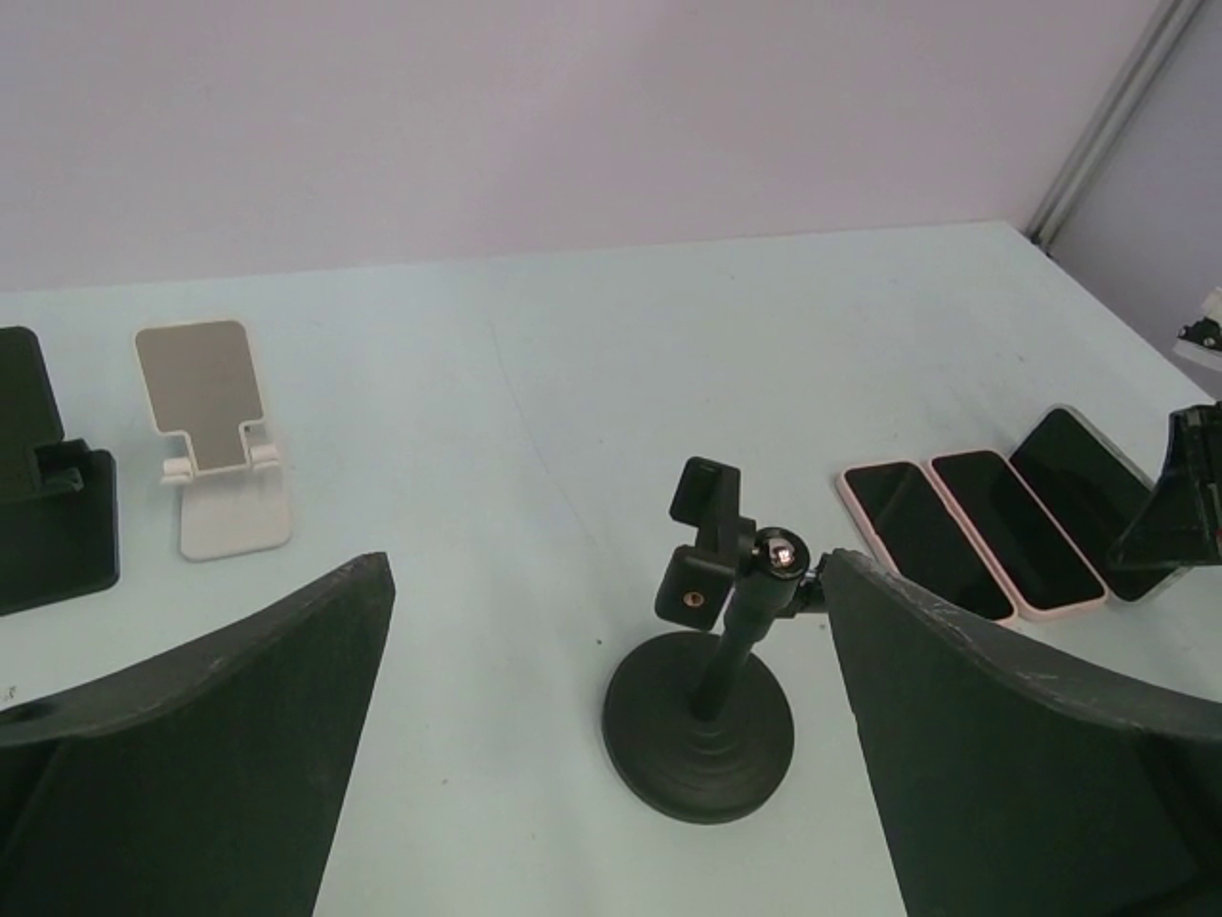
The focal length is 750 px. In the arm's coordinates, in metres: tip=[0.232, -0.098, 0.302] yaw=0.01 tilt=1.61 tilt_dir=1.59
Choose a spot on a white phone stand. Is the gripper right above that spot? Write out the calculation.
White phone stand: at (201, 383)
Spot straight below the gripper: (545, 896)
Offset right in the picture ≈ -0.227 m
Offset up in the picture ≈ 0.248 m
Picture right, in the arm's axes = (cos(yaw), sin(yaw)) = (cos(0.01), sin(0.01)) = (1.000, 0.010)
Picture up, in the arm's axes = (-sin(yaw), cos(yaw)) = (-0.010, 1.000)
Move = offset right × picture right + offset up × picture up = -0.227 × (1.000, 0.010) + 0.248 × (-0.010, 1.000) = (-0.229, 0.246) m
Goal = tip + move = (0.232, -0.098) + (-0.229, 0.246) = (0.003, 0.148) m
Length of the move = √((-0.229)² + 0.246²) = 0.336 m
Lined up (within 0.02 m)? 0.336 ≥ 0.02, so no
